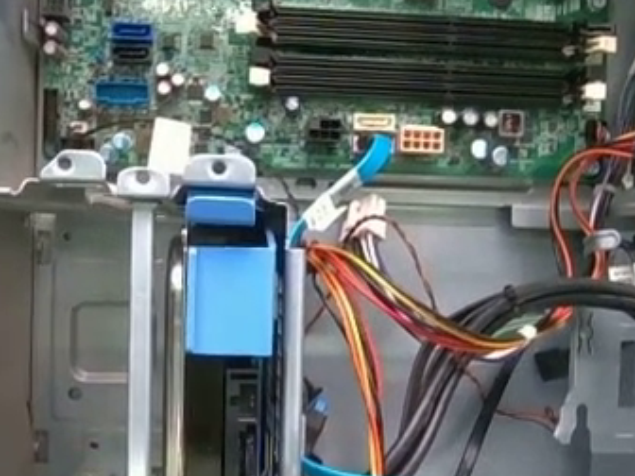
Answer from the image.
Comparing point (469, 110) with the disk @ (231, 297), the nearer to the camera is the disk @ (231, 297).
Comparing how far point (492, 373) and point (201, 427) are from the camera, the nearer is point (201, 427).
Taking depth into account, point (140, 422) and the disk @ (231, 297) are 38 mm apart.
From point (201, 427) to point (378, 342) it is 161 mm.
